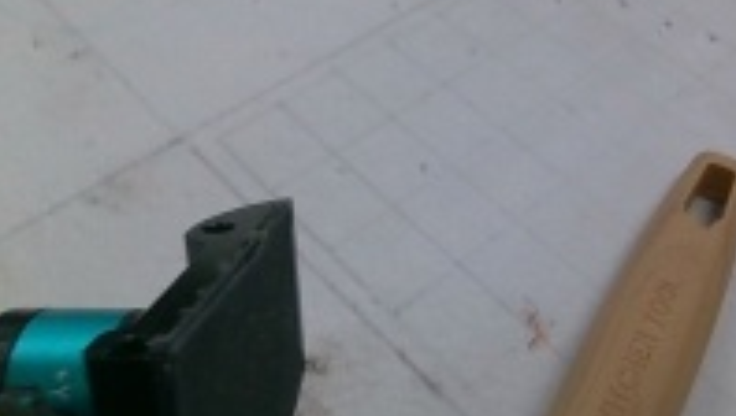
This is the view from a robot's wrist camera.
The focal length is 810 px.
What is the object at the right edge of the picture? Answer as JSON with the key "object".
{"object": "wooden handle"}
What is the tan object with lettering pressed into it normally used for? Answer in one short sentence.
It is used to hold a kitchen tool by hand.
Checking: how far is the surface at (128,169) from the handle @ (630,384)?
Around 0.135 m.
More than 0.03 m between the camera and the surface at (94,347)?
yes
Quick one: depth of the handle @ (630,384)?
Looks like 0.148 m.
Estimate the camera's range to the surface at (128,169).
I'd estimate 0.214 m.
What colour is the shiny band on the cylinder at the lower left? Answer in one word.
Teal
